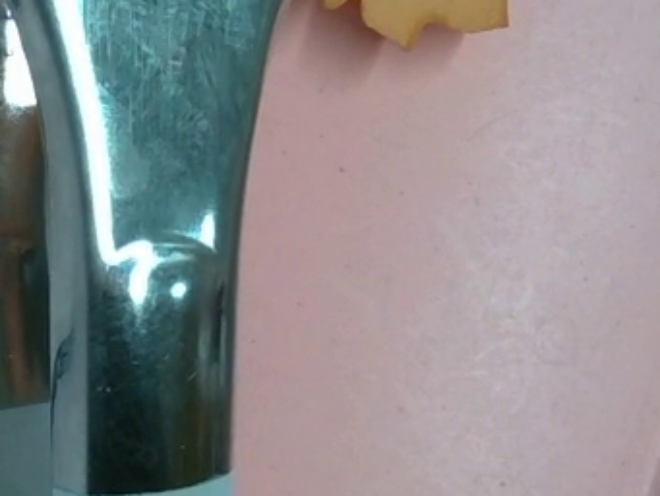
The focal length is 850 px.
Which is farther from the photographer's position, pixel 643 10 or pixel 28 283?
pixel 643 10

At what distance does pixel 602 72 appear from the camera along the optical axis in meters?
0.156

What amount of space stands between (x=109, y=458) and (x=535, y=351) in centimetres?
9.1

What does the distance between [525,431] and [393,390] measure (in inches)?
0.96

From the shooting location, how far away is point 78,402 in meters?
0.081

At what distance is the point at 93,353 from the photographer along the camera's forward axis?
8.0cm

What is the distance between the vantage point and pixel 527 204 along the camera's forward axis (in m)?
0.153

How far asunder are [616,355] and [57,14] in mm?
117

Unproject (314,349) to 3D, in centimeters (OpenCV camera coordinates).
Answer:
(-0.3, 1.7, 14.5)

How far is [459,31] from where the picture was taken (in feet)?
0.495

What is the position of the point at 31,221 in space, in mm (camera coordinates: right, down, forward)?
(-43, -4, 118)

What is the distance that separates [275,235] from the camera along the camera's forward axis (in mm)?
144

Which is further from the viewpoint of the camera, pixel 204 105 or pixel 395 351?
pixel 395 351

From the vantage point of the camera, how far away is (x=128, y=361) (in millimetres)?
81

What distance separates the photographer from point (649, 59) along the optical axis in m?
0.158

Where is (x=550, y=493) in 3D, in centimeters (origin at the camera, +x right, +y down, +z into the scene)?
(3.8, 4.3, 15.3)

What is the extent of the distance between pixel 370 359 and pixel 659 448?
0.054 meters

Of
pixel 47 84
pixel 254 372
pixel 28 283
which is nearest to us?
pixel 47 84

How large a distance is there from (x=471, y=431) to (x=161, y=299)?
0.084 metres

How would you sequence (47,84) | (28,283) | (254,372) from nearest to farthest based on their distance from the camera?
(47,84) → (28,283) → (254,372)

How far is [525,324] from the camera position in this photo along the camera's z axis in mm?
153

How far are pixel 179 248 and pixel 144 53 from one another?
0.019 metres

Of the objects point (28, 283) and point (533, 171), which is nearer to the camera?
point (28, 283)
